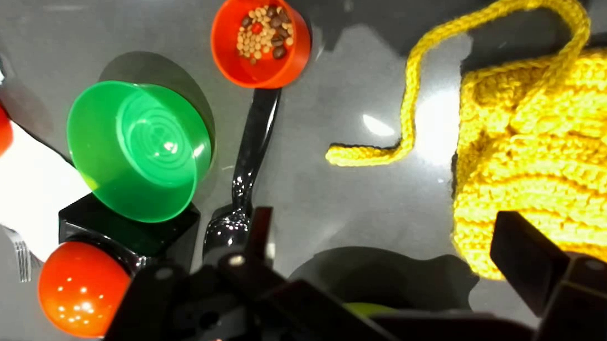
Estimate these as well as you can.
Input: Estimate depth: the black spoon @ 251,143.
A. 474 mm
B. 334 mm
Output: B. 334 mm
Input: How far off is the red measuring cup @ 259,42 from whoever took this picture?
A. 301 mm
B. 599 mm
Output: A. 301 mm
Input: need distance the green cup @ 143,148 to the black spoon @ 251,143
A. 79 mm
B. 111 mm
Output: B. 111 mm
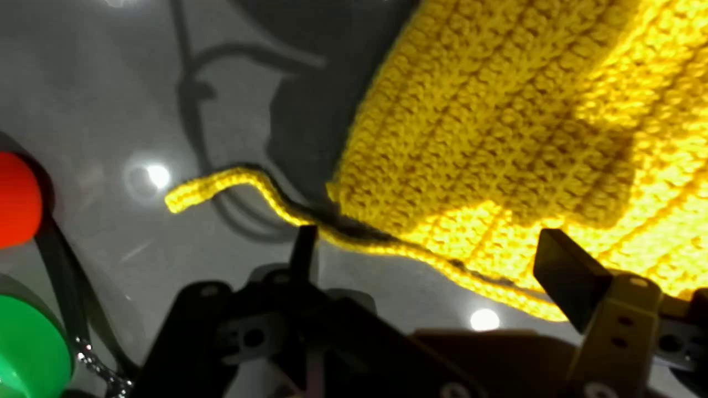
Input: Estimate depth: the spot at 270,47.
A. 138 mm
B. 214 mm
C. 88 mm
Output: B. 214 mm
Input: How far off is the spot at 552,225 from whoever took this picture?
A. 182 mm
B. 88 mm
C. 42 mm
Output: A. 182 mm
Input: need distance the spot at 686,58 to the spot at 197,29
A. 50 mm
B. 223 mm
C. 83 mm
D. 136 mm
Output: B. 223 mm
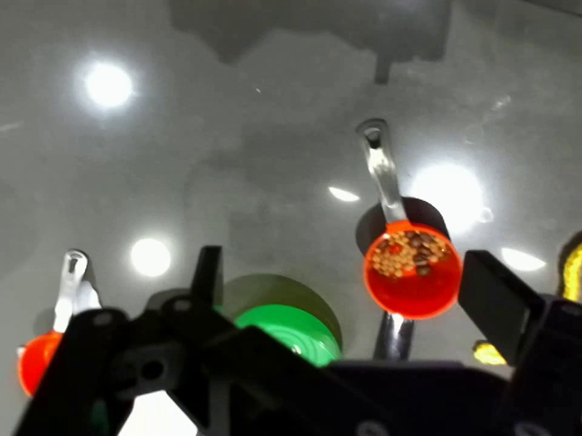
Input: Estimate depth: the red measuring cup @ 414,275.
A. 648 mm
B. 1269 mm
C. 169 mm
D. 331 mm
Output: D. 331 mm
Input: How far off is the spot at 128,152 from whoever took this picture?
A. 350 mm
B. 514 mm
Output: A. 350 mm
Input: need distance the red measuring cup @ 414,275 to the spot at 393,418
A. 515 mm
B. 268 mm
C. 139 mm
Output: B. 268 mm
